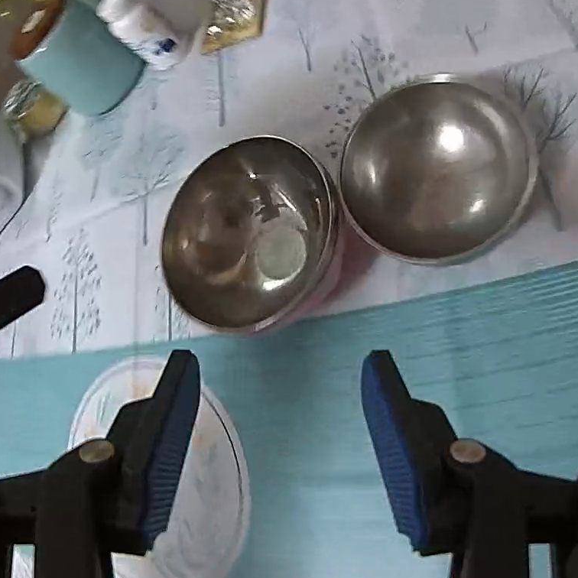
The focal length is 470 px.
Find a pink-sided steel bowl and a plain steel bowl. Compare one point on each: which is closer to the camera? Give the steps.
Pink-sided steel bowl: pixel (251, 241), depth ≈ 30.3 cm
Plain steel bowl: pixel (438, 173), depth ≈ 25.6 cm
Depths: 25.6 < 30.3
Answer: plain steel bowl
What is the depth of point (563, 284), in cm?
22.7
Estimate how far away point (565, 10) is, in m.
0.269
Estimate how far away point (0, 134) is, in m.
0.538
